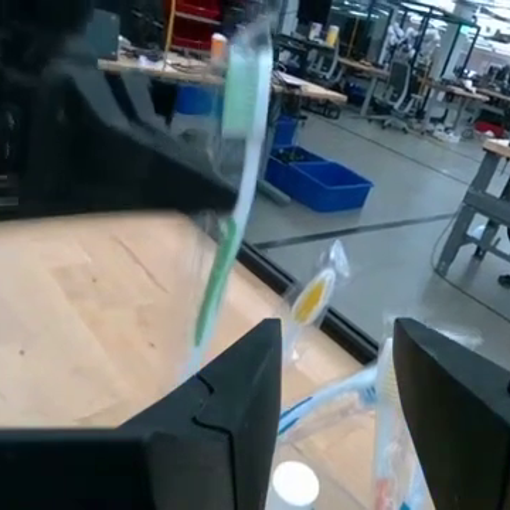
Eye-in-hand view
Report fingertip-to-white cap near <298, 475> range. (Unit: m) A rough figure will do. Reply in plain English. Estimated at 0.26 metres.
